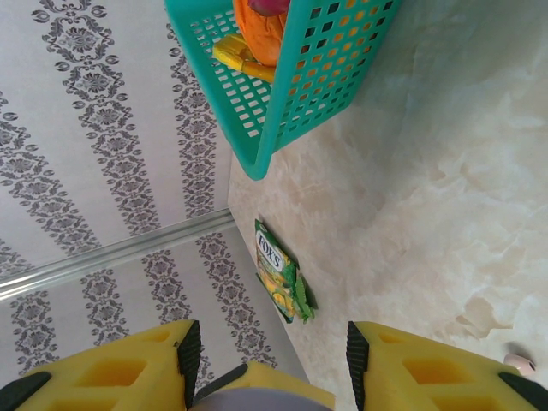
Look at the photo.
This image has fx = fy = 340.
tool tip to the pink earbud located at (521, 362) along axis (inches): 3.2
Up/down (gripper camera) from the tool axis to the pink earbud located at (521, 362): down
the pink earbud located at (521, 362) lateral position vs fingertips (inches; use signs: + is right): +6.3
